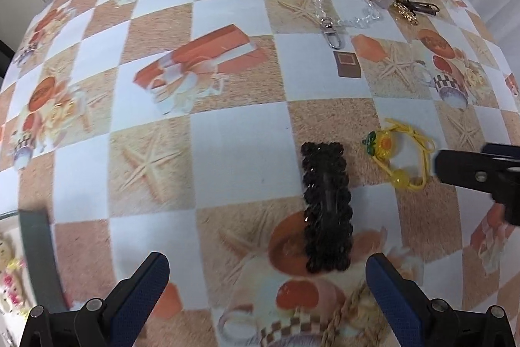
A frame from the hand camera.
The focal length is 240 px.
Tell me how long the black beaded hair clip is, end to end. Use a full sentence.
The maximum extent of the black beaded hair clip is roughly 7.8 centimetres.

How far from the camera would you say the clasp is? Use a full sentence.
The photo places the clasp at a depth of 16.4 centimetres.

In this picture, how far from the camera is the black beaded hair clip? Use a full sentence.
The camera sees the black beaded hair clip at a depth of 13.6 centimetres.

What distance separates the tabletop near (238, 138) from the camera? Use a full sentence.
Along the camera's viewing axis, the tabletop is 14.9 centimetres out.

